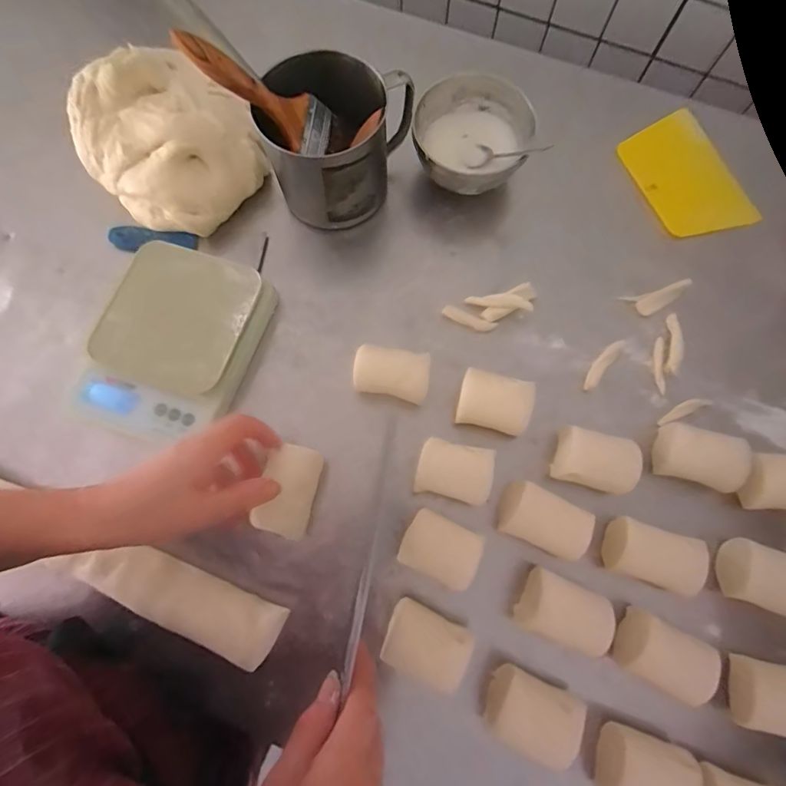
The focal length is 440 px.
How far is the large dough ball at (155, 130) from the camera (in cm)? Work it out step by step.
Endpoints: (82, 66), (232, 216)
Real size ~ 22.9 cm
Size in the image = sqrt((232 - 82)**2 + (216 - 66)**2) = 212 px
Distance = focal length * real size / size in the image = 440 * 22.9 / 212 = 47.5 cm
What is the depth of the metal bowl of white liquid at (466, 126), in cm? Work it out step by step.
Endpoints: (411, 132), (536, 132)
Real size ~ 13.6 cm
Size in the image = 536 - 411 = 125 px
Distance = focal length * real size / size in the image = 440 * 13.6 / 125 = 47.9 cm
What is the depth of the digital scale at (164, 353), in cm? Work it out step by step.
Endpoints: (215, 255), (130, 433)
Real size ~ 19.7 cm
Size in the image = sqrt((215 - 130)**2 + (433 - 255)**2) = 197 px
Distance = focal length * real size / size in the image = 440 * 19.7 / 197 = 44.0 cm
